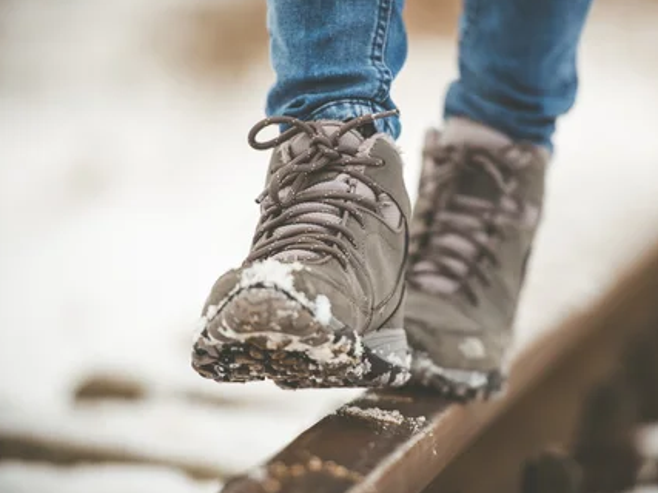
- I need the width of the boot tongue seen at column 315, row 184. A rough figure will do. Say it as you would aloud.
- Sixty millimetres.
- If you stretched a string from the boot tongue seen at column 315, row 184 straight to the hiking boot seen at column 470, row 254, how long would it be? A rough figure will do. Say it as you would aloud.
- One hundred fifty-six millimetres.
